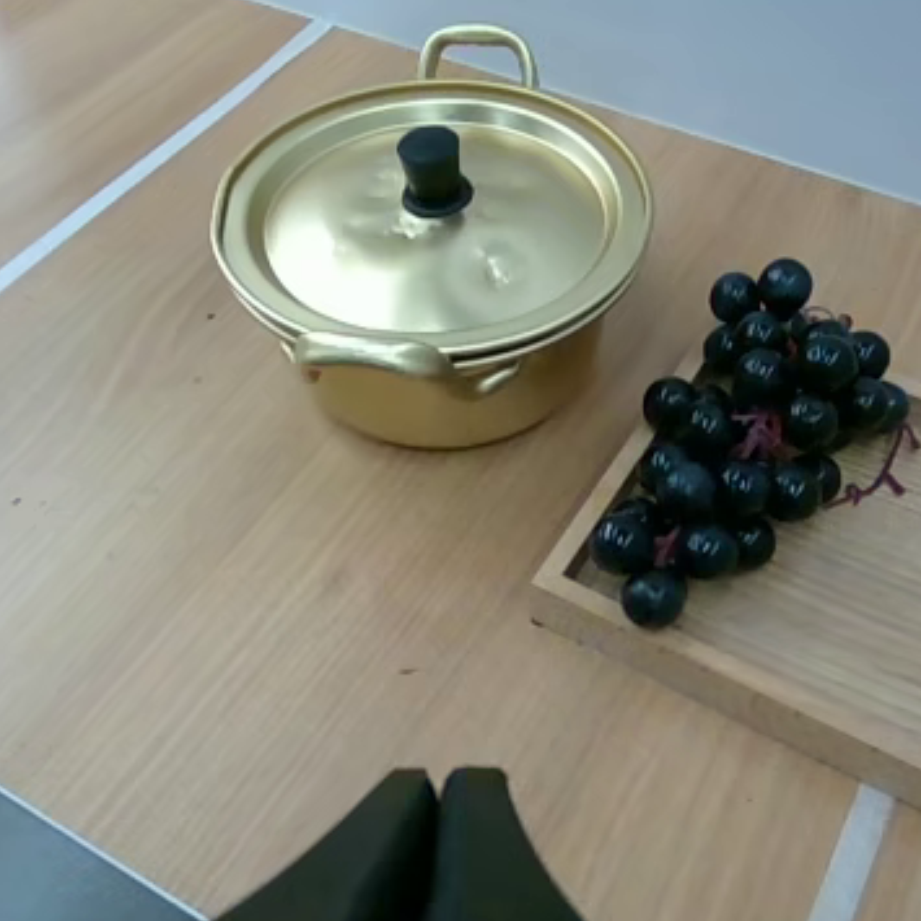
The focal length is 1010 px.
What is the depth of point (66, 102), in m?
0.562
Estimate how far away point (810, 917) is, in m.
0.304
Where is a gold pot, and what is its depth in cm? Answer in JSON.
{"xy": [431, 237], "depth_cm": 37.6}
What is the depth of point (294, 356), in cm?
32.8
